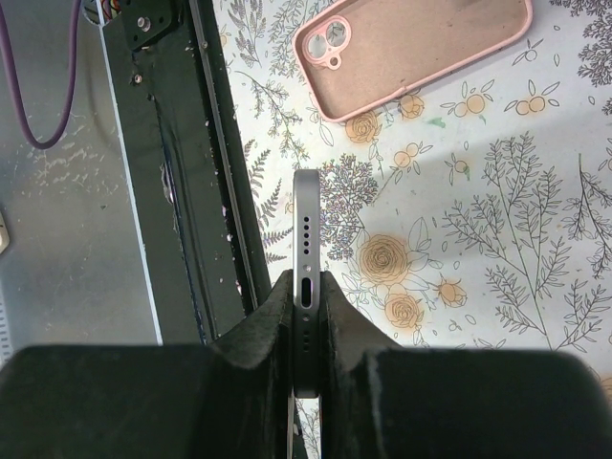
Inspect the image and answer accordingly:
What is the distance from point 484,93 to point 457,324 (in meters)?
0.162

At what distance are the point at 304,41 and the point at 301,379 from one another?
286mm

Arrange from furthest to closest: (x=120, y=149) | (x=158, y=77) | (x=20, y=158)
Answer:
1. (x=20, y=158)
2. (x=120, y=149)
3. (x=158, y=77)

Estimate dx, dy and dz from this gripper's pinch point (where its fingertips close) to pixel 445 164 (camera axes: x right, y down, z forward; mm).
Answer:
(98, -68, 117)

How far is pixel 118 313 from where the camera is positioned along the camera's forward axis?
17.35 inches

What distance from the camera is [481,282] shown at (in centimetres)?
25.9

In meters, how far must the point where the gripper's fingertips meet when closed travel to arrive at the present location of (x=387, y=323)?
0.165

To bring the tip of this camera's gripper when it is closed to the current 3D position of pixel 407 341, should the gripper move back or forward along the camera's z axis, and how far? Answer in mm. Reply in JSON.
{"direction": "forward", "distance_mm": 137}

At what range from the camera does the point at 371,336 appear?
84 mm

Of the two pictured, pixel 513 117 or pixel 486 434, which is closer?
pixel 486 434

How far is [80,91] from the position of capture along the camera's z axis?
45.2 centimetres

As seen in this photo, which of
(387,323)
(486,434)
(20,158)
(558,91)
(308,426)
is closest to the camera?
(486,434)

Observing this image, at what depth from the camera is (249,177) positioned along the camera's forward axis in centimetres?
34.6

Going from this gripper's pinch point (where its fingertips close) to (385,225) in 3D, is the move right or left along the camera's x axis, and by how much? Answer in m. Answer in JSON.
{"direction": "right", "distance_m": 0.060}

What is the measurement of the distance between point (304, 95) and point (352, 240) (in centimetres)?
12.8

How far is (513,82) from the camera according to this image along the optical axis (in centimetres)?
24.3

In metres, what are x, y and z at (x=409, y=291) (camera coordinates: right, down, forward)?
(0.076, 0.044, 0.283)

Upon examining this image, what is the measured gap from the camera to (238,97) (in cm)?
34.5

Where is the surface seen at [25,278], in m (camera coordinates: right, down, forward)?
(-0.412, 0.066, 0.537)

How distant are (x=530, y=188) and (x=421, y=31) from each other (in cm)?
13.4

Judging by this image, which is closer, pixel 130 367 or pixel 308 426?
pixel 130 367

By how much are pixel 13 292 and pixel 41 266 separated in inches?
3.60

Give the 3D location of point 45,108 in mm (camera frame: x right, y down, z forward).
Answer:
(-349, -165, 489)

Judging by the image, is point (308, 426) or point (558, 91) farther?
point (308, 426)

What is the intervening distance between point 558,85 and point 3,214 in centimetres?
69.8

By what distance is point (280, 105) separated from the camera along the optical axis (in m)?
0.326

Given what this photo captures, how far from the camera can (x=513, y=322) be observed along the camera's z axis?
9.90 inches
